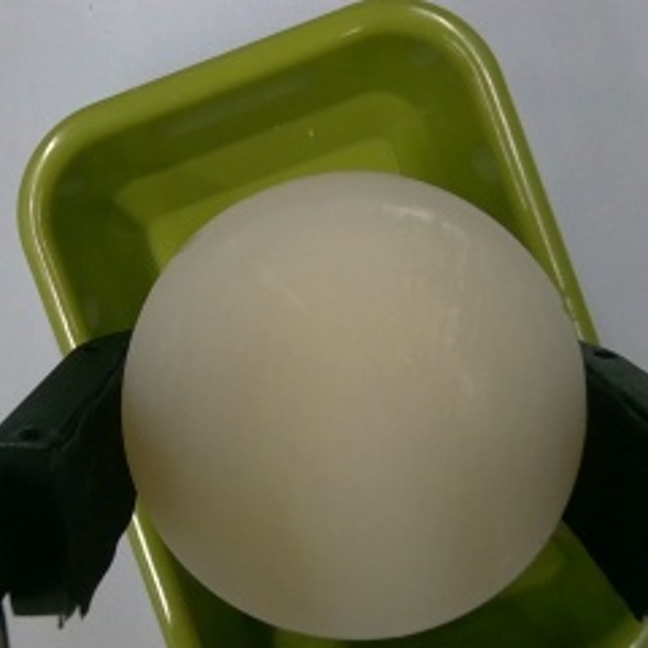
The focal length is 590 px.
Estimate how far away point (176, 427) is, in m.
0.075
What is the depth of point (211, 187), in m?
0.130
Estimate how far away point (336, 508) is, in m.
0.071
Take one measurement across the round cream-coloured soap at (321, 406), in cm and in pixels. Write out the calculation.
True span ≈ 6.0 cm
Edge pixels: (125, 406), (584, 406)
Apparent span = 584 − 125 = 459 px
